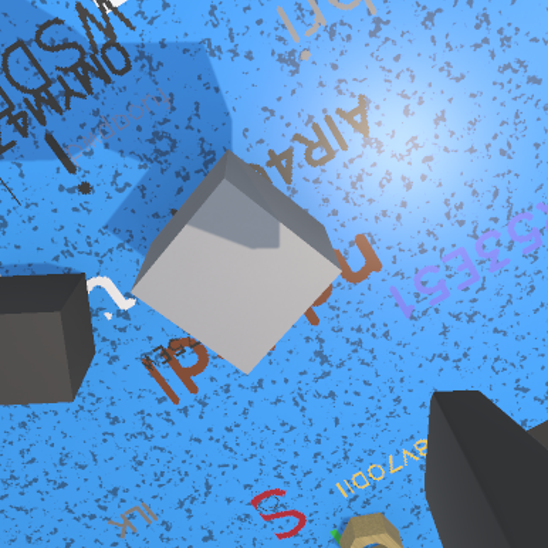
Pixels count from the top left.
is the block near (27,340) further away than 10 cm from cam Answer: yes
Say how far the block near (27,340) is from the cube near (237,264). Answer: roughly 6.4 cm
i need the depth for the cube near (237,264) Answer: roughly 15.7 cm
Which is closer to the camera if you compare point (172,358) and point (36,396)? Answer: point (36,396)
What depth would a depth sensor at the camera report for point (405,172)? Answer: roughly 18.9 cm
Distance from point (141,112) to point (264,324)? Answer: roughly 7.1 cm
What's the camera depth reading for point (141,112)? Answer: roughly 17.9 cm
What's the z-distance of point (351,396) from the camera? Answer: roughly 21.8 cm
